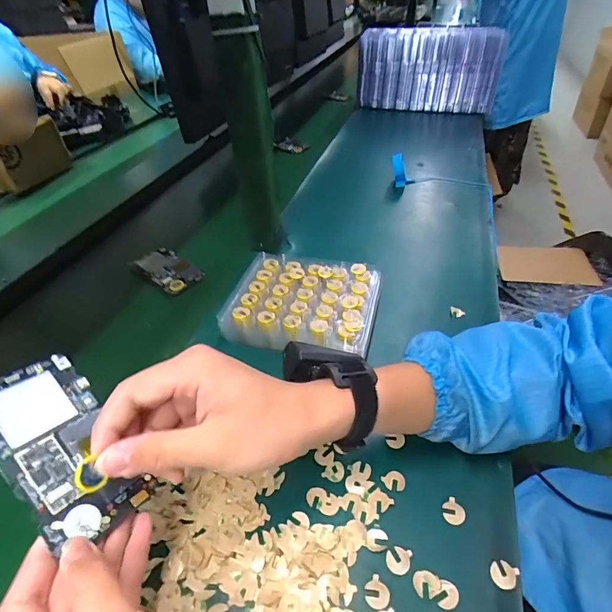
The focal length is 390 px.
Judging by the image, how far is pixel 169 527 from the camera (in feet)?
1.05

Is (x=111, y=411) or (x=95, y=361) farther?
(x=95, y=361)

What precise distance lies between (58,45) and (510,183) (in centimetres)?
218.6

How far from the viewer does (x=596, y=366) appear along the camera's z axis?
301 mm

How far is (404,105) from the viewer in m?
1.20

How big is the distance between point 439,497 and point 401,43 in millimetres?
1191

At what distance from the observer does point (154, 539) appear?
316mm

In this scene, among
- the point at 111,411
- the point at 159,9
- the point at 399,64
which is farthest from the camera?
the point at 399,64

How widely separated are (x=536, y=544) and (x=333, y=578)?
0.33 m

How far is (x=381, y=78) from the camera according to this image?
44.94 inches

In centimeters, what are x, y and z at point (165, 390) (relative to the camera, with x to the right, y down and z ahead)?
(-8.5, 5.1, 23.8)

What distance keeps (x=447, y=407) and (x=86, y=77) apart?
1.67 meters

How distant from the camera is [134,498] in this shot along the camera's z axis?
263mm

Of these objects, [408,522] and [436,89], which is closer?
[408,522]

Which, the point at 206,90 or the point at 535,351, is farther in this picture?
the point at 206,90

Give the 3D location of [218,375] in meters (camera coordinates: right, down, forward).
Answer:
(-0.054, 0.043, 0.245)

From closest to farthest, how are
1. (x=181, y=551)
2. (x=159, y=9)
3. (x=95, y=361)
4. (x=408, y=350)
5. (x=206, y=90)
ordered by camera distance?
1. (x=181, y=551)
2. (x=408, y=350)
3. (x=95, y=361)
4. (x=159, y=9)
5. (x=206, y=90)

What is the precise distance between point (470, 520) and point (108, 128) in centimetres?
131.5

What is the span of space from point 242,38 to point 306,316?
295 millimetres

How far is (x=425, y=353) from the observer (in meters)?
0.34

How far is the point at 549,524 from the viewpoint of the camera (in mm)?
474

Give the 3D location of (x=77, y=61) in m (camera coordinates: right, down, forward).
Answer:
(-0.777, -0.831, 1.341)

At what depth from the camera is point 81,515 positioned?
242 mm
